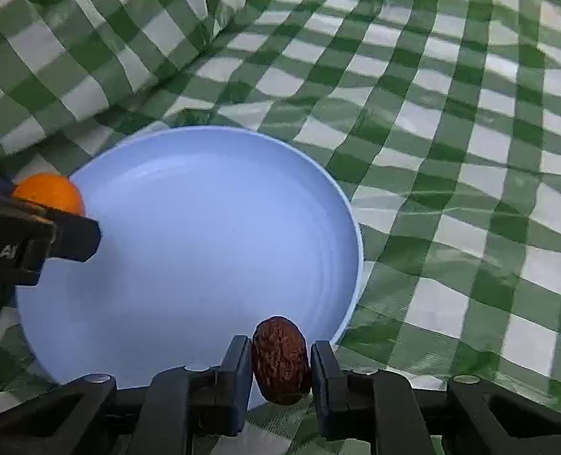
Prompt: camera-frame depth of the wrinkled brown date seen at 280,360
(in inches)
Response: 5

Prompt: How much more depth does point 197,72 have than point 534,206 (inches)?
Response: 4

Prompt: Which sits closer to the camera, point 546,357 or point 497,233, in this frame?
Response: point 546,357

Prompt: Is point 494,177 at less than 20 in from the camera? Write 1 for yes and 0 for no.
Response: 1

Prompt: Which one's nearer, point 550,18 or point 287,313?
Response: point 287,313

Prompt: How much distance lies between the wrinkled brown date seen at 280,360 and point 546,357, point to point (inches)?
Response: 7

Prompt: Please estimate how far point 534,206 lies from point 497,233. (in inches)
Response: 2

